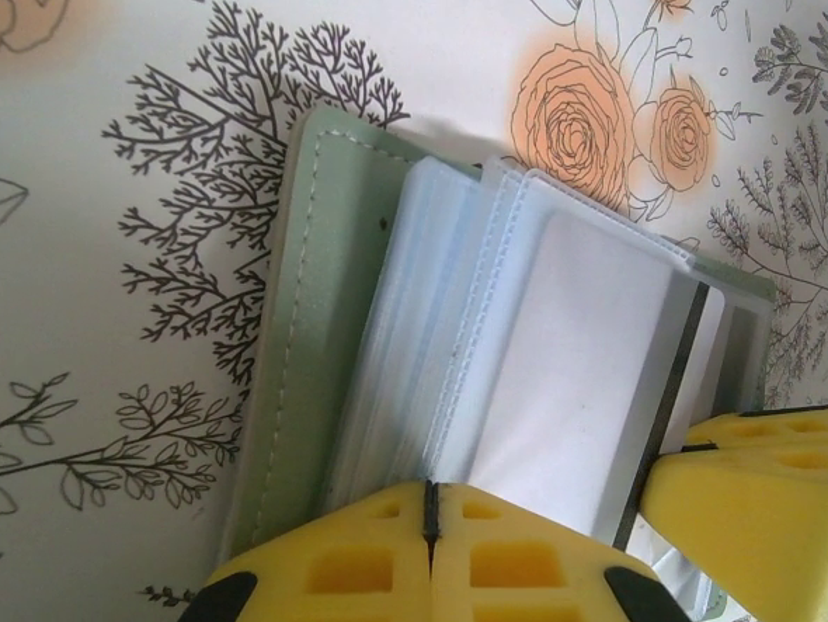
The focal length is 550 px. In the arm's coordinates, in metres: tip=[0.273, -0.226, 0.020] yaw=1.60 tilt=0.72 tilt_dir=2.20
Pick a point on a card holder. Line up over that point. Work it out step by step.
Card holder: at (323, 323)
Spot straight below the gripper: (404, 495)
Gap right in the picture ≈ -0.016 m
Gap up in the picture ≈ 0.032 m
Picture right, in the arm's axes = (cos(yaw), sin(yaw)) = (cos(1.60), sin(1.60)) = (-0.029, 1.000)
Picture up, in the arm's axes = (-sin(yaw), cos(yaw)) = (-1.000, -0.029)
Move = gap right × picture right + gap up × picture up = -0.016 × (-0.029, 1.000) + 0.032 × (-1.000, -0.029) = (-0.032, -0.017) m
Target = tip + move = (0.273, -0.226) + (-0.032, -0.017) = (0.241, -0.243) m
Length of the move = √((-0.032)² + (-0.017)²) = 0.036 m
Lined up to begin with (within 0.02 m)? 0.036 ≥ 0.02, so no
